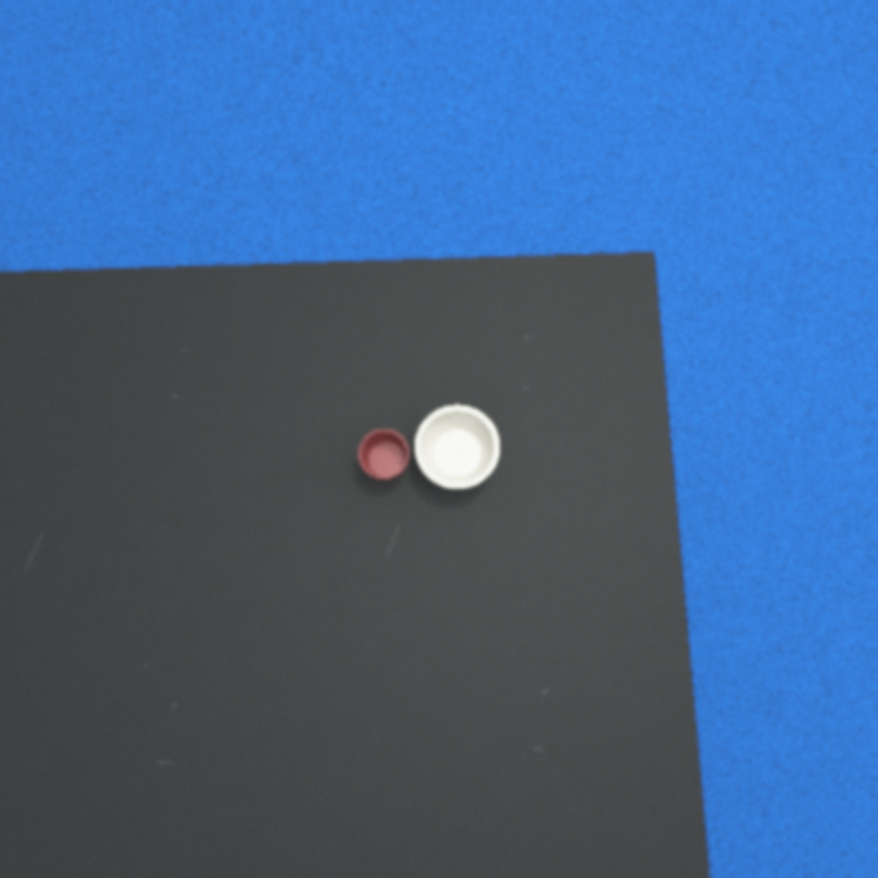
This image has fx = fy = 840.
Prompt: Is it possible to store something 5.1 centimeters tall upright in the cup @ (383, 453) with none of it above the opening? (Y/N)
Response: N

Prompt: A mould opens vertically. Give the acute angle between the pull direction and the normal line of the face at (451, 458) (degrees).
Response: about 1 degree

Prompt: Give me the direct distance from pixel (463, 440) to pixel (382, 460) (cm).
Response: about 8.7 centimeters

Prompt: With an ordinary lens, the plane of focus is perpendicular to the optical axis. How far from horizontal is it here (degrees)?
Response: about 12 degrees

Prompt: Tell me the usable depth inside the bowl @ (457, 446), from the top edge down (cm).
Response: about 3.5 centimeters

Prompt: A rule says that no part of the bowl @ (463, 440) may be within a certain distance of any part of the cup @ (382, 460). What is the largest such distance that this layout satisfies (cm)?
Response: about 0.8 centimeters

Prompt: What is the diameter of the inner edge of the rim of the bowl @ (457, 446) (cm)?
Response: about 7.6 centimeters

